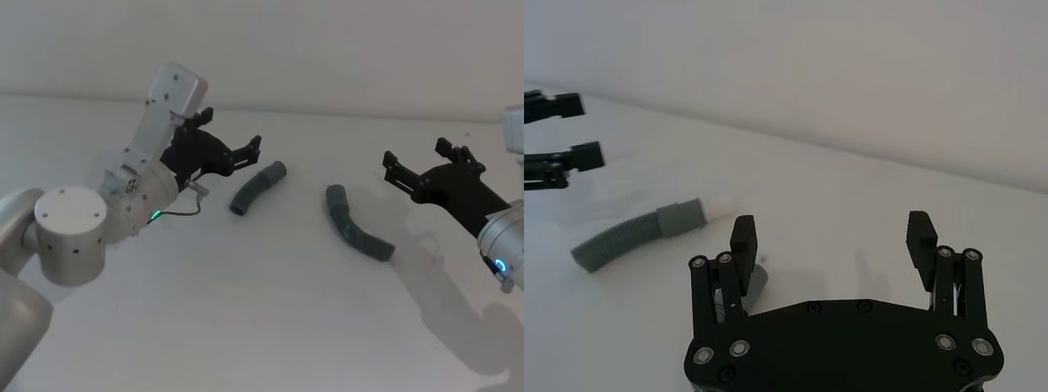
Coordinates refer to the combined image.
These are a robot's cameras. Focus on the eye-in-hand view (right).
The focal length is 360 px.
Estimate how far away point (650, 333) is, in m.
0.258
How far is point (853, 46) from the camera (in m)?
0.360
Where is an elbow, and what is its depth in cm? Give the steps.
Position in the image: (638, 234)
Edges: (641, 215), (652, 241)
Size in the image = √((652 - 641)² + (241 - 215)²) = 28 px
True size ≈ 2.5 cm
Distance from the camera = focal length · true size / size in the image = 360 · 2.5 / 28 = 32.1 cm
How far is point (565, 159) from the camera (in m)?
0.236
